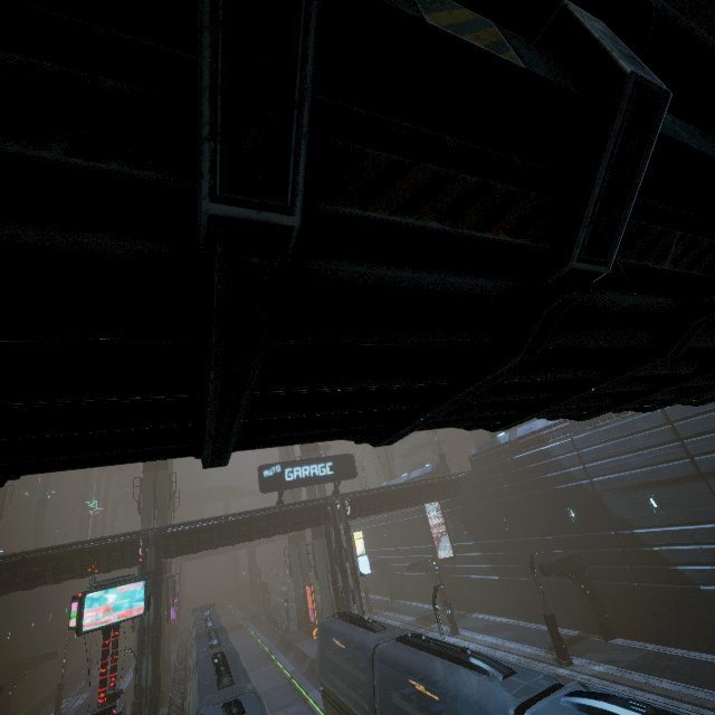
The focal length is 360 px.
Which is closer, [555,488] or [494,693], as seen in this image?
[494,693]

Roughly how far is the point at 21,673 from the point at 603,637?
47634mm

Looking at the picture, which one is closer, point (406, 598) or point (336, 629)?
point (336, 629)

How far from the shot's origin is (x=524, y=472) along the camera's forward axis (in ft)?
93.4

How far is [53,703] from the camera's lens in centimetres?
3538

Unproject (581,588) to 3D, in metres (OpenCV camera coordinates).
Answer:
(14.61, 15.04, 23.31)

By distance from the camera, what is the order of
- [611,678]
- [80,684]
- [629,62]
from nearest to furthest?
[629,62] → [611,678] → [80,684]

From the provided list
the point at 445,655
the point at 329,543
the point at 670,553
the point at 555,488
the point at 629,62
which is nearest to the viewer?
the point at 629,62

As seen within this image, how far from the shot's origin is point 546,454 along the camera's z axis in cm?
2666

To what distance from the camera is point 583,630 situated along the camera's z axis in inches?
968

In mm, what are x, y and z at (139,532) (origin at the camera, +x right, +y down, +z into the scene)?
(-14930, 11951, 24438)

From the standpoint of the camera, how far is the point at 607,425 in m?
23.2

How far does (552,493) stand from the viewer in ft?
86.2

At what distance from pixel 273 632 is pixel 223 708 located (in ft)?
136

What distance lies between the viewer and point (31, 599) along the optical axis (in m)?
37.2

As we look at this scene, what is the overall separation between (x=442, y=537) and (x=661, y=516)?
869 inches

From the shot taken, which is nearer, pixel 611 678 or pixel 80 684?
pixel 611 678

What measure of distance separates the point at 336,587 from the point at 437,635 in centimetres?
967

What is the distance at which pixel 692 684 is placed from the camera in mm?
16375

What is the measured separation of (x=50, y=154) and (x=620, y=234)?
1860mm

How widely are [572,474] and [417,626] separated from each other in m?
21.5

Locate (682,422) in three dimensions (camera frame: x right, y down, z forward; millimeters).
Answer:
(17532, 3531, 19312)

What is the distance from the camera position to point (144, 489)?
33.7m
